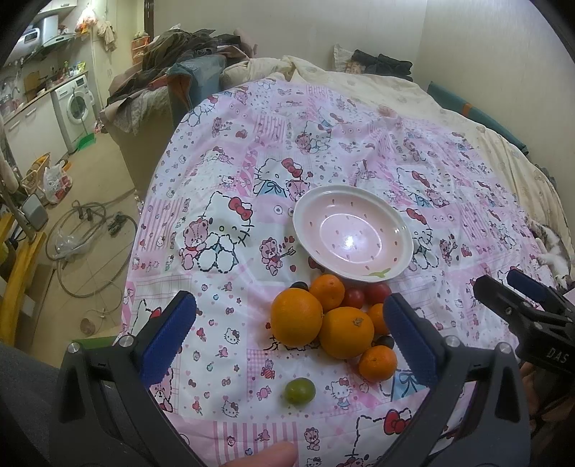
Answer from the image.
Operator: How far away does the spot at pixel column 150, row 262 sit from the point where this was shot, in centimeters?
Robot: around 28.6 centimeters
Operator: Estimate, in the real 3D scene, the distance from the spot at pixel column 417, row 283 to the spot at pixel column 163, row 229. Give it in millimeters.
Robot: around 403 millimeters
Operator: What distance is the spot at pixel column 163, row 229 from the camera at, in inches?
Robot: around 12.6 inches
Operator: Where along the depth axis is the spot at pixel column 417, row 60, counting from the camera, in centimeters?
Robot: around 112.0 centimeters
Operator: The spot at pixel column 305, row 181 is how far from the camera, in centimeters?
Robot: around 41.1 centimeters
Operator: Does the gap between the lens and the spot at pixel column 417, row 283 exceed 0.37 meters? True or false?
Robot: false
